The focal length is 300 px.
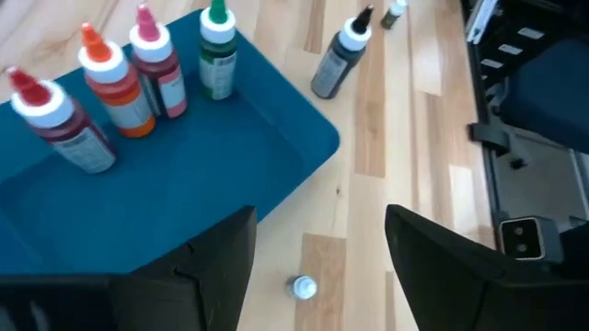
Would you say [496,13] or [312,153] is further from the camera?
[496,13]

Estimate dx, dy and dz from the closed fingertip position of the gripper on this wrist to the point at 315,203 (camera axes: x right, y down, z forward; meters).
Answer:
(0.009, 0.018, 0.203)

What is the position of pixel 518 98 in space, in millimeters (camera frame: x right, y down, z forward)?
(702, -220, 933)

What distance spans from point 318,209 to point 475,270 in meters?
0.25

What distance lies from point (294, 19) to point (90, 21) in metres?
0.24

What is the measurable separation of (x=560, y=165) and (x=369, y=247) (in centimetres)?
174.1

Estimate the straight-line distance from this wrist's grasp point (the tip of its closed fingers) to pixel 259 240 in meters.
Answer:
0.19

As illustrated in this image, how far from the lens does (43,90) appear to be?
0.18m

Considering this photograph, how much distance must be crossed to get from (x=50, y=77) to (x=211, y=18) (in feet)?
0.60

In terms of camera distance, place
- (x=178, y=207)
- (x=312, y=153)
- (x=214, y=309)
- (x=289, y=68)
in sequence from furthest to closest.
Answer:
(x=289, y=68), (x=312, y=153), (x=178, y=207), (x=214, y=309)

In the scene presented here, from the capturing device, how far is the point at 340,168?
333mm

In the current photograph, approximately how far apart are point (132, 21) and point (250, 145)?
19.9 centimetres

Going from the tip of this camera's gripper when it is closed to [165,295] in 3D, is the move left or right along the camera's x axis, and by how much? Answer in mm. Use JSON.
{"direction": "left", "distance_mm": 32}

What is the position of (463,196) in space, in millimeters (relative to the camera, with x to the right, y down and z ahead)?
(203, 34, 361)

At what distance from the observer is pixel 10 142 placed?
22.8cm

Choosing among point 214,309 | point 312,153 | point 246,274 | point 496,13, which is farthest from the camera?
point 496,13

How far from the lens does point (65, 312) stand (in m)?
0.04

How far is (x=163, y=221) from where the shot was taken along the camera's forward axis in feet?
0.89

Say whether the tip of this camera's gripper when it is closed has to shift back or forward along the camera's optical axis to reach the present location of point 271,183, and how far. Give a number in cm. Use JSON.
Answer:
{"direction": "forward", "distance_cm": 19.7}

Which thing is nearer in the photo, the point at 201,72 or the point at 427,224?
the point at 427,224

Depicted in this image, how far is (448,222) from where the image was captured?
34.3cm

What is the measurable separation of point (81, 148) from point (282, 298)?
208mm

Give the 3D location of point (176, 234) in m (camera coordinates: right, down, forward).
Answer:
(-0.109, 0.060, 0.269)

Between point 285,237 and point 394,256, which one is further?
point 285,237

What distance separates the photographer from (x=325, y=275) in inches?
11.37

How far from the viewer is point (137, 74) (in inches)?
9.29

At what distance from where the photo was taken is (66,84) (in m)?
0.23
